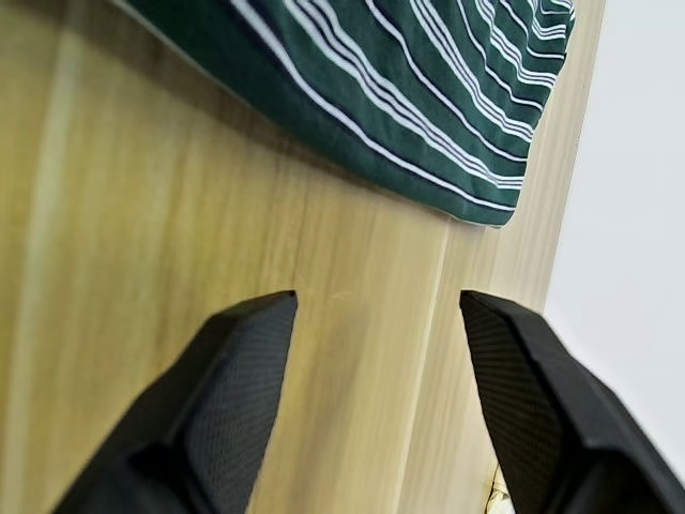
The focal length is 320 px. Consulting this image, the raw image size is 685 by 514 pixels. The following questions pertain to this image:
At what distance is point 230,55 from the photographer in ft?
0.282

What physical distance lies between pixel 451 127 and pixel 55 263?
0.591 feet

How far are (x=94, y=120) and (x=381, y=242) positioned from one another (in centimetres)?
11.7

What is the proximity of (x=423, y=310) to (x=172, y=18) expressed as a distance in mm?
181

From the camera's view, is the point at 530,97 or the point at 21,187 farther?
the point at 530,97

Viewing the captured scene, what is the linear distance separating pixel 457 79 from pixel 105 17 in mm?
155

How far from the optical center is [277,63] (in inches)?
3.61

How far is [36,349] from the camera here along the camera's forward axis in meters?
0.076

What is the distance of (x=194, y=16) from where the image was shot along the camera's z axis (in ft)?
0.252

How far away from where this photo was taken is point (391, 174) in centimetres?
14.9

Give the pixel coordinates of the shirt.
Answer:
(419,75)

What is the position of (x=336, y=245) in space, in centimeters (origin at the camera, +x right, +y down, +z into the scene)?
(-0.4, -1.3, 13.7)

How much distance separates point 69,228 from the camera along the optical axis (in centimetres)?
7.7

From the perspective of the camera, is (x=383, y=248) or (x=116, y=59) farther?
(x=383, y=248)

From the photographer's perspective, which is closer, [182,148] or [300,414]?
[182,148]

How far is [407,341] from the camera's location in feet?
0.661

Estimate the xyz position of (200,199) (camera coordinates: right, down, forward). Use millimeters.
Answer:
(-42, -22, 94)

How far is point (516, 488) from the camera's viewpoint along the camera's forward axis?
0.219 feet
